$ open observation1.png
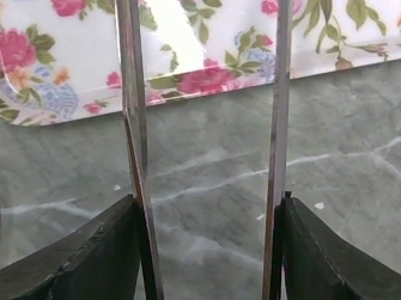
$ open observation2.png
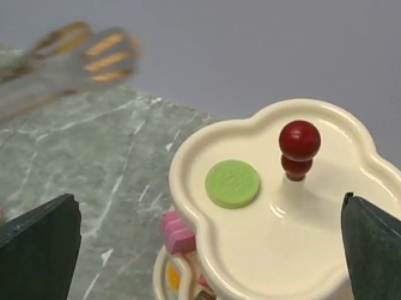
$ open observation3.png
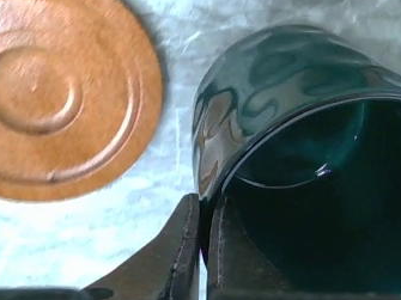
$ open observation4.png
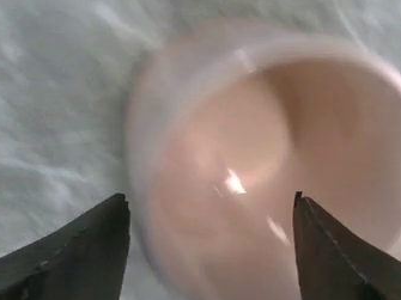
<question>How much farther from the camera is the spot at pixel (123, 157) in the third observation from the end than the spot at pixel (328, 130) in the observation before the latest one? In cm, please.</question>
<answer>50.1 centimeters</answer>
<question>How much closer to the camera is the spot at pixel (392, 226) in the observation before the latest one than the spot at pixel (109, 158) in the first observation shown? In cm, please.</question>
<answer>4.4 centimeters</answer>
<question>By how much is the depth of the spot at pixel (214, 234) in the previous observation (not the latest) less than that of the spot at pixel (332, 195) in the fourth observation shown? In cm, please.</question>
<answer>7.1 centimeters</answer>
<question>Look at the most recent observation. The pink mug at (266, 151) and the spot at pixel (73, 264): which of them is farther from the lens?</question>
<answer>The pink mug at (266, 151)</answer>
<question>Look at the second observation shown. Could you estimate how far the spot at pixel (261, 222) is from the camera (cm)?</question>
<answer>36.6 centimeters</answer>
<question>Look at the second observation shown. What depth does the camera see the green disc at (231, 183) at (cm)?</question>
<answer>38.5 centimeters</answer>
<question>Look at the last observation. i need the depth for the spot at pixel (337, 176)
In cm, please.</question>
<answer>17.8 centimeters</answer>
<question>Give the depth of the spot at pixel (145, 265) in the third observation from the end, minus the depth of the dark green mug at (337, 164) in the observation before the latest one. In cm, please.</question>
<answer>39.3 centimeters</answer>
